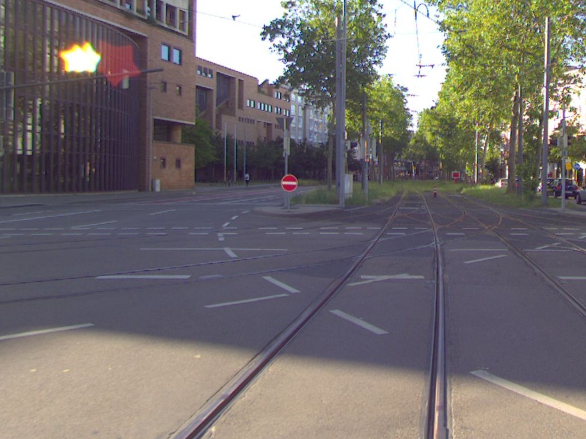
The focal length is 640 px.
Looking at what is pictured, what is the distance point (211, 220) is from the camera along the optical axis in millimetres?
20017

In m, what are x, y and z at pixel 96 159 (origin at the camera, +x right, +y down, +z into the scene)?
(-13.37, -4.09, 46.04)

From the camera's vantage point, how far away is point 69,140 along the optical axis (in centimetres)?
4373

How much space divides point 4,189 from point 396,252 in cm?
3353

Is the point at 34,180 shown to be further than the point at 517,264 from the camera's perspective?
Yes

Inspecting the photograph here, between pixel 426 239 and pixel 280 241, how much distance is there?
11.0 feet

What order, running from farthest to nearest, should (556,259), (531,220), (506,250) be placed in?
(531,220), (506,250), (556,259)

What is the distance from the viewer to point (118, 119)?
161 feet

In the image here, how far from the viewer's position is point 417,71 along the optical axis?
24.7 m

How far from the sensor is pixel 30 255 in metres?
11.7

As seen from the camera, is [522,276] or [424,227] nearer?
[522,276]

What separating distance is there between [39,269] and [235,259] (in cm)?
299

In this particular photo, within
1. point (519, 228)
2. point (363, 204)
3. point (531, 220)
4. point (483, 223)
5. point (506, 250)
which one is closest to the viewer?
point (506, 250)

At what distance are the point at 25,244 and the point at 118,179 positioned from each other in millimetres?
36692

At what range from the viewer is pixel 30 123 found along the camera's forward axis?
40.8 meters

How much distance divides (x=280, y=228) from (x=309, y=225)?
5.09ft

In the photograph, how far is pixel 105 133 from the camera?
4712cm

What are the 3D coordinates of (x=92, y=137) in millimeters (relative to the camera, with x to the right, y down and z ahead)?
(-13532, -5506, 45468)

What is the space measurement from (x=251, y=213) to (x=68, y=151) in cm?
2464

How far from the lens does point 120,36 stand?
48590 mm

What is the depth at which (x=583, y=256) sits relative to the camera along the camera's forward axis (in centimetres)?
1133

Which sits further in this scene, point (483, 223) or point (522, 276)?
point (483, 223)

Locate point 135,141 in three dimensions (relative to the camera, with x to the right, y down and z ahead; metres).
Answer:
(-12.69, -6.25, 54.07)
